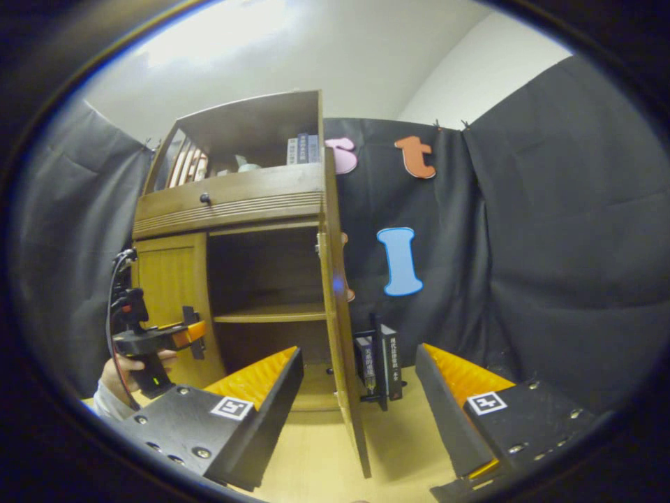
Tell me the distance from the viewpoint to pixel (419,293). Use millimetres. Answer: The camera is 630 millimetres from pixel (419,293).
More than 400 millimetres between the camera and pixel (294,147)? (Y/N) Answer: Y
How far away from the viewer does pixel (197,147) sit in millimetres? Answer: Around 610 millimetres.
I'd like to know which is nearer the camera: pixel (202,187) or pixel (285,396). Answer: pixel (285,396)
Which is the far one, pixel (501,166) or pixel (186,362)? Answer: It would be pixel (501,166).
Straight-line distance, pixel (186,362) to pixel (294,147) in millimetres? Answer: 658 millimetres or so.
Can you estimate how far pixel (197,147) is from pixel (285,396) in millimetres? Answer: I'd say 867 millimetres.
